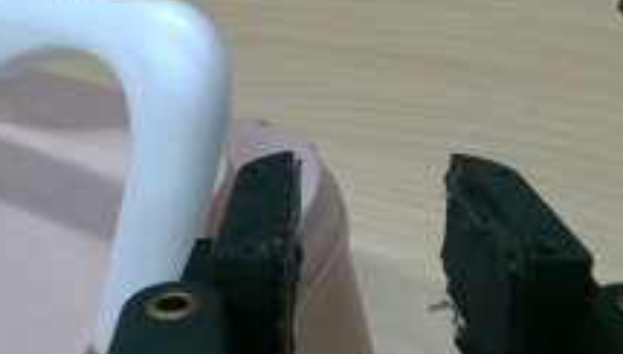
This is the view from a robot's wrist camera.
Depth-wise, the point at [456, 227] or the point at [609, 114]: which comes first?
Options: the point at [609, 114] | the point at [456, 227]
the point at [456, 227]
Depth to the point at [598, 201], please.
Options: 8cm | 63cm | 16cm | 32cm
32cm
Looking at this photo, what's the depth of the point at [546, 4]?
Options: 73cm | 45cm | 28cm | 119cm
45cm
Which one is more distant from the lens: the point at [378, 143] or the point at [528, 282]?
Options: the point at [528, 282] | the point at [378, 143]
the point at [378, 143]
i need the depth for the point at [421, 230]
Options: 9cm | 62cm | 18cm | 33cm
33cm
